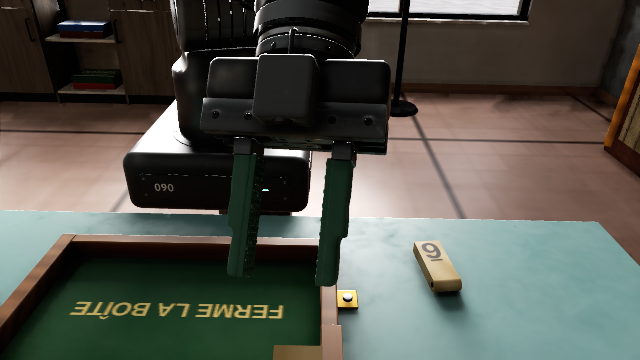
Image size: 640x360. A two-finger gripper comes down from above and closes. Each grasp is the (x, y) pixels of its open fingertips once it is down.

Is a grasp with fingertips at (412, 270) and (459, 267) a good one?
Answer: Yes

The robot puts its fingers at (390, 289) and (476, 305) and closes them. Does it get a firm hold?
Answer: No

